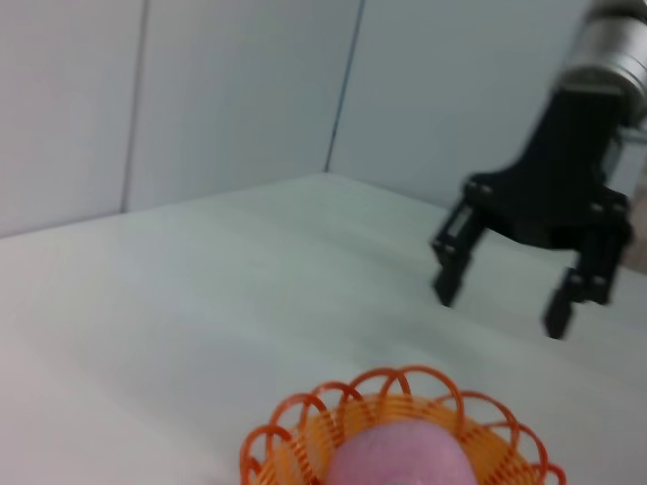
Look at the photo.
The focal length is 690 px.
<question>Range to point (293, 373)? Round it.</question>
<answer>42 cm or so.</answer>
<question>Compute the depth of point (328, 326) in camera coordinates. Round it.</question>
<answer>Close to 49 cm.</answer>
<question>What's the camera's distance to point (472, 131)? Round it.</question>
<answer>Roughly 83 cm from the viewpoint.</answer>
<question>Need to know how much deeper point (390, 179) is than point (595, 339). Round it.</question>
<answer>Something like 31 cm.</answer>
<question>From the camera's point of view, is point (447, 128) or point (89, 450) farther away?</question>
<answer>Probably point (447, 128).</answer>
